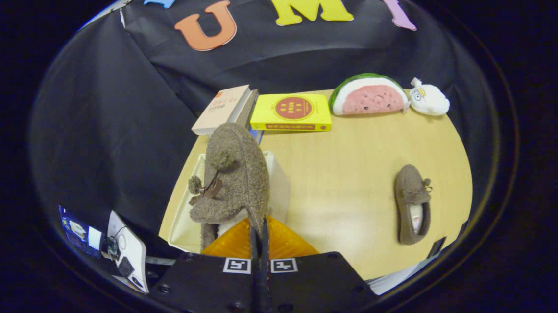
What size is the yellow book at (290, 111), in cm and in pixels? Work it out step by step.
Actual size ≈ 26.3 cm
Edge pixels: (253, 111), (330, 112)
Apparent size = √((330 − 253)² + (112 − 111)²) = 77 px
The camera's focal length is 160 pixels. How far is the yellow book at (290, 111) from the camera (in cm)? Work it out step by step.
Distance = focal length × actual size / apparent size = 160 × 26.3 / 77 = 54.6 cm
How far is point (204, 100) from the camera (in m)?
0.90
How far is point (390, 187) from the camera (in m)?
0.30
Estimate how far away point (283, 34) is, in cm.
51.9
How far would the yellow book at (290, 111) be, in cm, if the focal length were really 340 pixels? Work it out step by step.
Distance = focal length × actual size / apparent size = 340 × 26.3 / 77 = 116.1 cm
